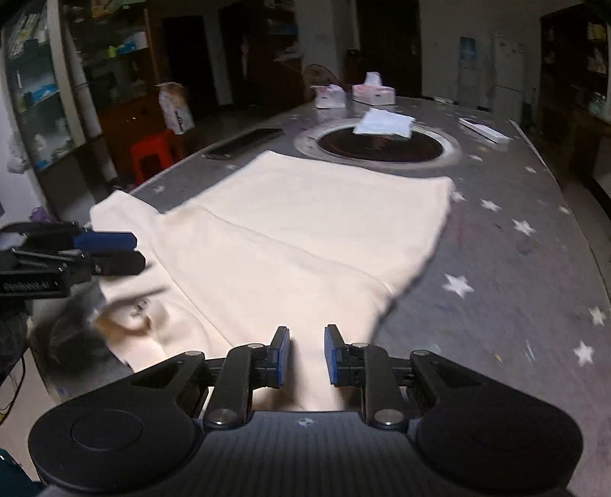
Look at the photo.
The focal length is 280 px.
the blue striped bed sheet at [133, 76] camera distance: not in the image
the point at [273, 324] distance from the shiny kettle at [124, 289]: no shiny kettle in this image
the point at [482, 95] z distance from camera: 3.13 m
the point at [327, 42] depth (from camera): 3.13 m
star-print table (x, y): [496, 268]
